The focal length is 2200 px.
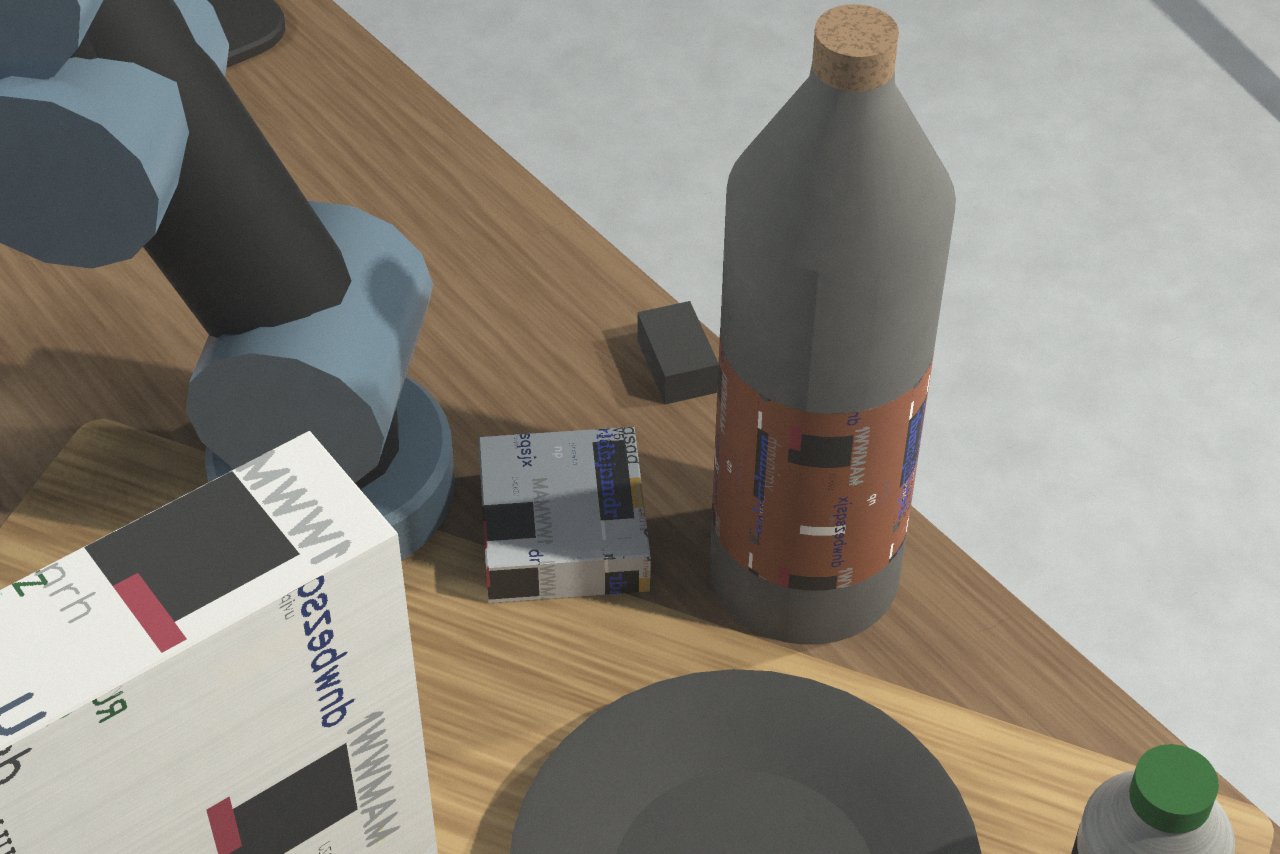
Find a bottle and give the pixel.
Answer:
[827,342]

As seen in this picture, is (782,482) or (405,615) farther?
(782,482)

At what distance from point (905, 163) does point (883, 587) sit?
9.47 inches

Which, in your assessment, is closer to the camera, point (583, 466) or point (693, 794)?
point (693, 794)

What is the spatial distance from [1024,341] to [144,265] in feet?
4.102

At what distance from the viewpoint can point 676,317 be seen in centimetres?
109.7

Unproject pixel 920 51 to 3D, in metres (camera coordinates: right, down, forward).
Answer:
(0.322, -0.431, 2.526)

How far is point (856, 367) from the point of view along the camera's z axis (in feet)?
2.801

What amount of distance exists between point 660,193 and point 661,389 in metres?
1.300

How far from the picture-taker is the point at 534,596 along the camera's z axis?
100.1cm

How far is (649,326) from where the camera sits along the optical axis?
1.093m

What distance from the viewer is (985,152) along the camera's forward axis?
241.0 cm

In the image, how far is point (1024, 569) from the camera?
202.5 centimetres

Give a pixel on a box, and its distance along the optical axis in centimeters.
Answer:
[563,515], 100.2 centimeters

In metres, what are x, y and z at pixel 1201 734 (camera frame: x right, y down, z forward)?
(0.487, 0.266, 1.905)

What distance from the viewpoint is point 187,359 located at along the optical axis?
1.104 meters

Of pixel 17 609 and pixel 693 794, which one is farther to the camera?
pixel 693 794

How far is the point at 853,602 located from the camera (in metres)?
0.972

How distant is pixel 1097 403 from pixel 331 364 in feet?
4.512
